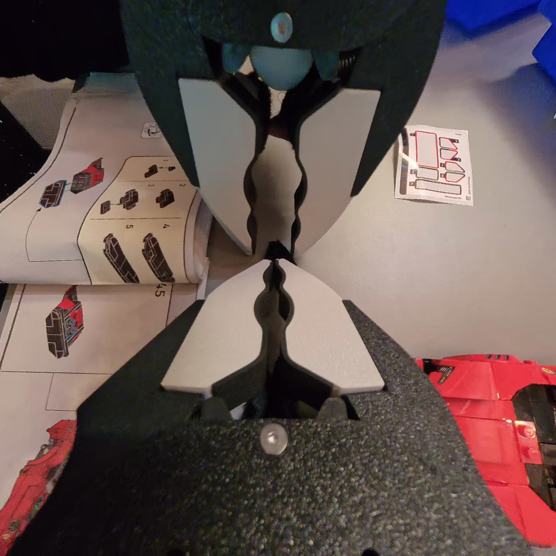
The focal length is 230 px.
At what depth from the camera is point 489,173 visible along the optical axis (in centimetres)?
16.7

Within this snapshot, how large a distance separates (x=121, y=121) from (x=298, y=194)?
0.177 meters

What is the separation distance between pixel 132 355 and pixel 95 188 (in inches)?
4.38

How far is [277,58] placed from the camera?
83mm

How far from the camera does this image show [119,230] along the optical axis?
0.134 meters

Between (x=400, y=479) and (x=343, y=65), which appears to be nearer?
(x=400, y=479)

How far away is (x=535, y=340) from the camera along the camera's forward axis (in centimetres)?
13.5

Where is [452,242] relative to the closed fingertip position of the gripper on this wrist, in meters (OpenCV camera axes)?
(0.117, -0.015, 0.010)

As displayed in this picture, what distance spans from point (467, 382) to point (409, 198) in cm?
11.9

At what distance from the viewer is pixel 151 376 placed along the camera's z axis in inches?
2.59

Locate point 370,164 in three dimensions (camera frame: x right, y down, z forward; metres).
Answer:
(0.039, -0.047, 0.097)

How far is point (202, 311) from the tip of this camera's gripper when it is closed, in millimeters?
65

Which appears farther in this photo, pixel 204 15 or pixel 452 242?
pixel 452 242

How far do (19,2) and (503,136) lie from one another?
353mm

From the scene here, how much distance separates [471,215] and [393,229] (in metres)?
0.055

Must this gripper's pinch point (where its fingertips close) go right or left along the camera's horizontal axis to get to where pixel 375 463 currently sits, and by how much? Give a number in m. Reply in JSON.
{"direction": "right", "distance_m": 0.021}

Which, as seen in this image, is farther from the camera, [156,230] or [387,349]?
[156,230]

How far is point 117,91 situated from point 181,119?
0.183 metres

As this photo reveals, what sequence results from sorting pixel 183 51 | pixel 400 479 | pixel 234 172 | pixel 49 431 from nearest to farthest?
pixel 400 479, pixel 183 51, pixel 234 172, pixel 49 431

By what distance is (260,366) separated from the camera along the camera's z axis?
71 mm

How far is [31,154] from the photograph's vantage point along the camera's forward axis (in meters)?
0.202

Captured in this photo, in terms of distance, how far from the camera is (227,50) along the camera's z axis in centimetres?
7.3

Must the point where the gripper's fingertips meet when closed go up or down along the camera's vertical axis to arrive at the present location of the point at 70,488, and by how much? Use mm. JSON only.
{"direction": "down", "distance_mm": 50}

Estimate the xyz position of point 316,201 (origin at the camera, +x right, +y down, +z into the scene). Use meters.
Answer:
(0.019, -0.036, 0.112)

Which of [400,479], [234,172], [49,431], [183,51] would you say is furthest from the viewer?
[49,431]

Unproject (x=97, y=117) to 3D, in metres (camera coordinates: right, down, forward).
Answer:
(-0.147, -0.130, 0.190)

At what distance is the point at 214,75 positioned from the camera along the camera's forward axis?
0.077 metres
